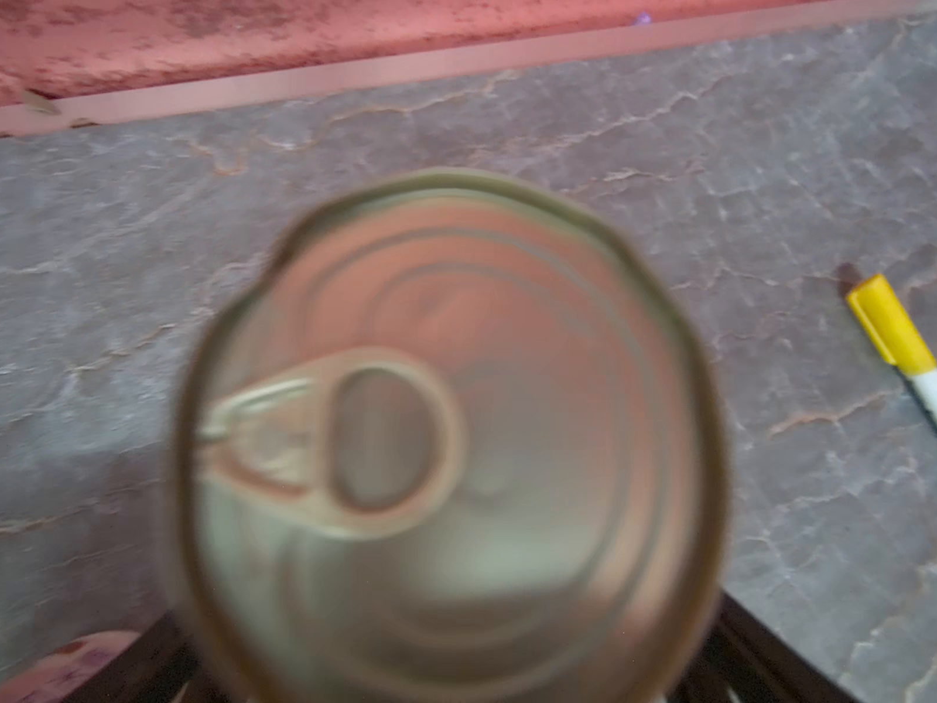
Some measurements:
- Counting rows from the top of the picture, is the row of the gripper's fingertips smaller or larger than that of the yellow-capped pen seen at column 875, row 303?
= larger
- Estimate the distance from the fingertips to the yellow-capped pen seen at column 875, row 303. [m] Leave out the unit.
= 0.213
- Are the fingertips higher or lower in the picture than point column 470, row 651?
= higher
